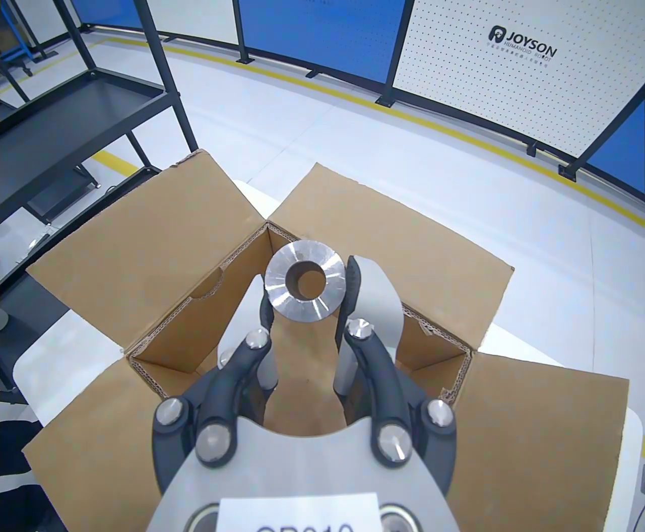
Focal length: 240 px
Which is the far one, the spot at [418, 414] or the spot at [74, 391]? Format: JSON
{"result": "spot at [74, 391]"}
Depth to the spot at [92, 310], please. (in centimetres) Format: JSON
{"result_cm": 23.6}
What distance separates the spot at [574, 385] from the camera? (in centimetres) Format: JSON
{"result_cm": 18.4}
what is distance of the spot at [550, 237] to the camera
(in centimetres) Format: JSON
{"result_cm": 134.9}
depth of the spot at [307, 98]
(in centimetres) Format: JSON
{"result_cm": 199.0}
